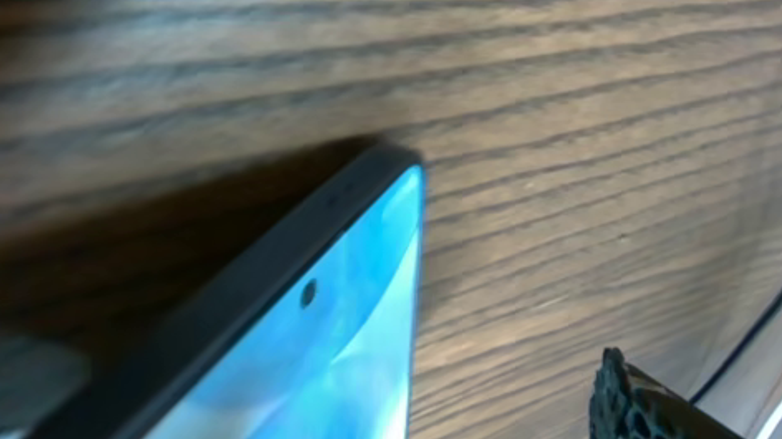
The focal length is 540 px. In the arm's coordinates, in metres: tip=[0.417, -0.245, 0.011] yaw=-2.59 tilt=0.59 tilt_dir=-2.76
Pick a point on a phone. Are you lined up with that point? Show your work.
Phone: pixel (255, 400)
Where the gripper would land: (348, 313)
Gap right in the image: about -0.026 m
Gap up in the image: about 0.022 m (measured in the arm's xy plane; from this camera angle, the point appears below the landing spot)
Image right, in the arm's axes = (cos(yaw), sin(yaw)) = (cos(-2.59), sin(-2.59)) = (-0.852, -0.524)
Image up, in the arm's axes = (-sin(yaw), cos(yaw)) = (0.524, -0.852)
Move = gap right * image right + gap up * image up = -0.026 * (-0.852, -0.524) + 0.022 * (0.524, -0.852) = (0.034, -0.005) m
Target = tip + move = (0.417, -0.245) + (0.034, -0.005) = (0.451, -0.250) m
Distance to move = sqrt(0.034^2 + (-0.005)^2) = 0.034 m
Lined up (within 0.02 m)? 0.034 >= 0.02, so no
